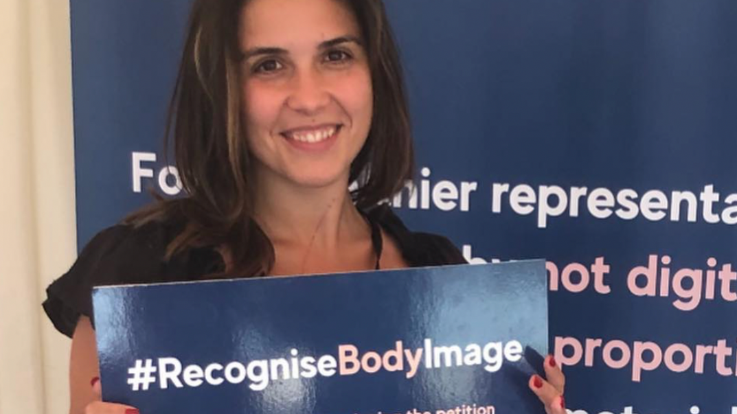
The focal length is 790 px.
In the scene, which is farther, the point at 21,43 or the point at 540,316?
the point at 21,43

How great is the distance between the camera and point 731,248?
1.33 meters

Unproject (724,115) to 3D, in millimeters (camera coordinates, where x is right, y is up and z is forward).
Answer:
(600, 154, 1299)

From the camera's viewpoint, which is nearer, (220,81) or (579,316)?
(220,81)

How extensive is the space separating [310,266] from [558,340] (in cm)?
52

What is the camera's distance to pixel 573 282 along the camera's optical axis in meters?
1.40

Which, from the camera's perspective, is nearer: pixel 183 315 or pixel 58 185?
pixel 183 315

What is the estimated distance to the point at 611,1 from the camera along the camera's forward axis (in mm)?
1300

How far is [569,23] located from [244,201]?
2.06 ft

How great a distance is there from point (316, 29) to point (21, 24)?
769 millimetres

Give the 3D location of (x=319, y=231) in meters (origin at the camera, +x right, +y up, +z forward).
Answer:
(-0.07, -0.04, 1.17)

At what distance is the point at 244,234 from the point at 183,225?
9 centimetres

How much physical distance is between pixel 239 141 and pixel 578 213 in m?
0.63

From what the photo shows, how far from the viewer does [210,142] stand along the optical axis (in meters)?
1.07

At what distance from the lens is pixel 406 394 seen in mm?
996

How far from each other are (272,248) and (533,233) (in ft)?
1.63

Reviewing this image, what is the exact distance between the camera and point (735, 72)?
1.28 m

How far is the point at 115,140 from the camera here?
1426 mm

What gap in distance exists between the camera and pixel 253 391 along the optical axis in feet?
3.19

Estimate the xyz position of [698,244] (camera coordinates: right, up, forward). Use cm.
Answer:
(57, -7, 134)

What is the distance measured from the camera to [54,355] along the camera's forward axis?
1.64 m

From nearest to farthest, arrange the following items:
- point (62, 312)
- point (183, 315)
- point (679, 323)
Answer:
point (183, 315) → point (62, 312) → point (679, 323)

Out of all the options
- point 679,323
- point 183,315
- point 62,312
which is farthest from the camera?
point 679,323
